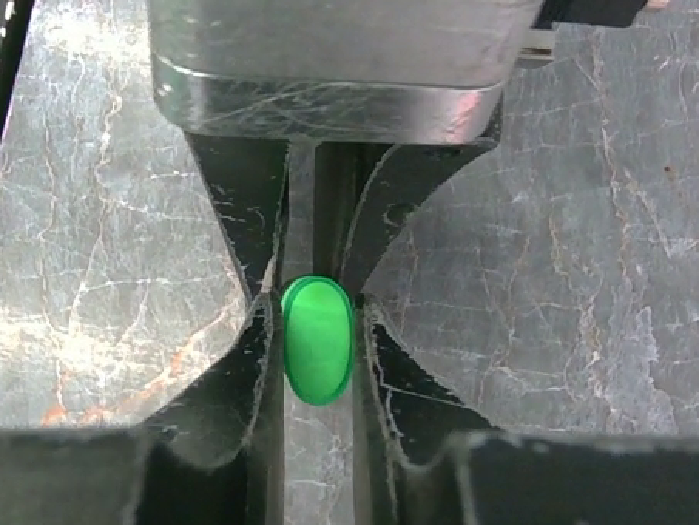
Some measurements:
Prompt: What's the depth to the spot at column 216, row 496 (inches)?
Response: 1.8 in.

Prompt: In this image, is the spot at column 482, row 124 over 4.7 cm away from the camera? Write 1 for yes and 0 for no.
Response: 1

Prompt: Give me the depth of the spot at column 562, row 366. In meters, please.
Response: Around 0.249 m.

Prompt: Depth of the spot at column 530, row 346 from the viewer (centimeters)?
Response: 24.8 cm.

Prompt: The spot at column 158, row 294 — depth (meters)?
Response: Roughly 0.241 m.

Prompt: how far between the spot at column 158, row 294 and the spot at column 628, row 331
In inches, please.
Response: Somewhere around 6.8 in.

